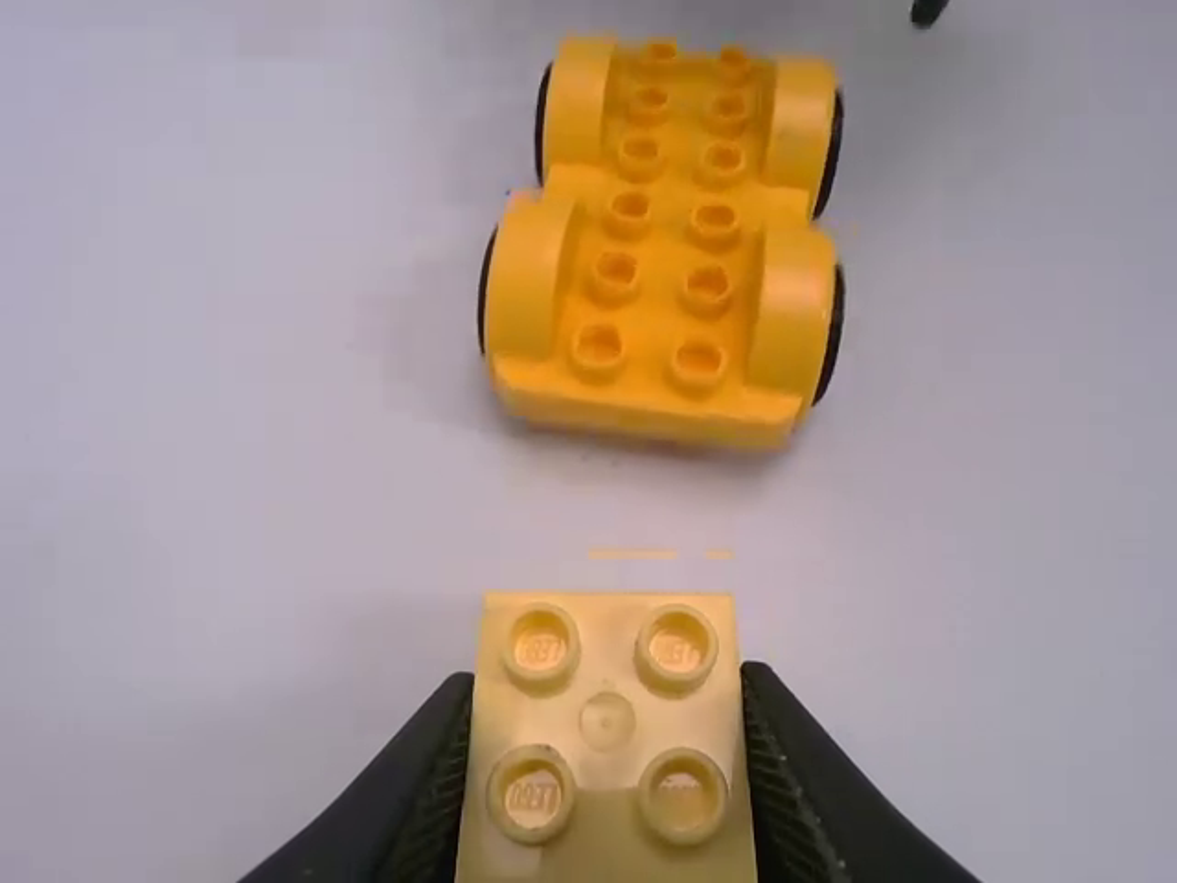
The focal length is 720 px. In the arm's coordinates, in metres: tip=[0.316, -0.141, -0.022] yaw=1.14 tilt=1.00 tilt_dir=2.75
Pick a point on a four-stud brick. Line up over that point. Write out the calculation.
Four-stud brick: at (607, 723)
Where the gripper would land: (607, 709)
Error right in the picture ≈ 0.001 m
Error up in the picture ≈ -0.004 m
Picture right, in the arm's axes = (cos(yaw), sin(yaw)) = (cos(1.14), sin(1.14)) = (0.418, 0.909)
Picture up, in the arm's axes = (-sin(yaw), cos(yaw)) = (-0.909, 0.418)
Move = error right · picture right + error up · picture up = 0.001 · (0.418, 0.909) + (-0.004) · (-0.909, 0.418) = (0.004, -0.001) m
Target = tip + move = (0.316, -0.141) + (0.004, -0.001) = (0.320, -0.142) m
Length of the move = √(0.004² + (-0.001)²) = 0.004 m
Lined up before moving (within 0.02 m)? 0.004 < 0.02, so yes
